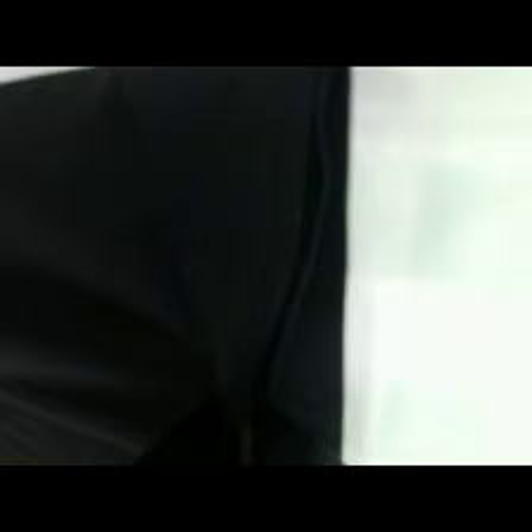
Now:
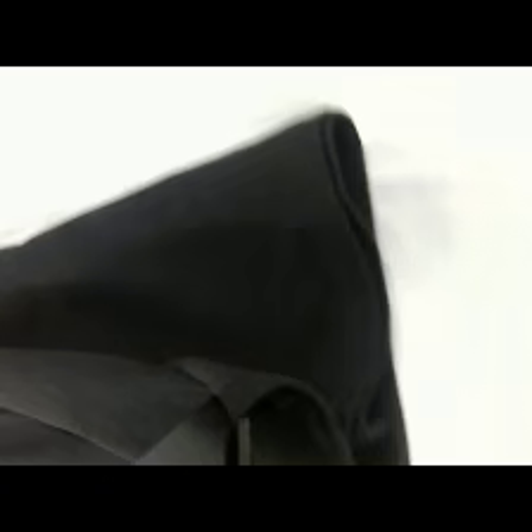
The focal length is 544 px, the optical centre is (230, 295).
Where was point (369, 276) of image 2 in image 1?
[325, 218]
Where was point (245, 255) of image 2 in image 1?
[188, 183]
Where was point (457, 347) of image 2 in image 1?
[402, 291]
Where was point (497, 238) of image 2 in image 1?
[461, 198]
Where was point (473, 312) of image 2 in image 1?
[424, 261]
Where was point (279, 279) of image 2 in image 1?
[226, 212]
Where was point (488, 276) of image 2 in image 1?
[444, 231]
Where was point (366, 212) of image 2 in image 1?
[332, 154]
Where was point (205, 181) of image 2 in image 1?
[137, 89]
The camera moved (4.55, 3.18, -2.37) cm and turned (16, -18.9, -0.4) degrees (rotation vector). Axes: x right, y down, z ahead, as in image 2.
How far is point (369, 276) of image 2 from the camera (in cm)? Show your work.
In image 1: (325, 218)
Lens distortion: small
With the camera's turn undone = (325, 218) rotated by (-16, 18.9, 0.4) degrees = (530, 374)
Disparity in x = 530 - 369 = 161 px
Pixels from centre = 530 - 230 = 300 px
Depth = (focal length * move right - pixels from centre * move ahead) / disparity = (544 * 4.55 - 300 * (-2.37)) / 161 = (2475.2 - (-711)) / 161 = 3186.2 / 161 = 19.8 cm
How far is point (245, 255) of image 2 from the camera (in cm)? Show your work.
In image 1: (188, 183)
Lens distortion: small
With the camera's turn undone = (188, 183) rotated by (-16, 18.9, 0.4) degrees = (371, 337)
Disparity in x = 371 - 245 = 126 px
Pixels from centre = 371 - 230 = 141 px
Depth = (focal length * move right - pixels from centre * move ahead) / disparity = (544 * 4.55 - 141 * (-2.37)) / 126 = (2475.2 - (-334.17)) / 126 = 2809.37 / 126 = 22.3 cm
